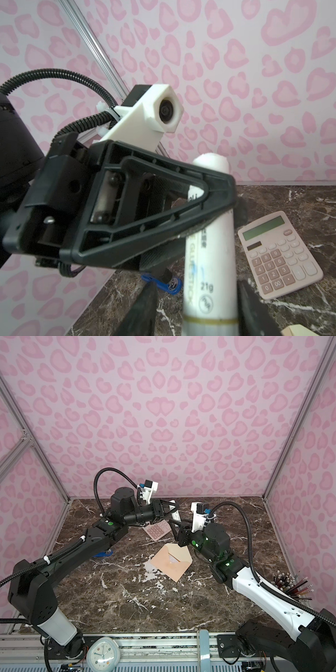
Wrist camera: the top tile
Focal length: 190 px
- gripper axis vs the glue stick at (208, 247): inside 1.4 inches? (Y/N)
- Y
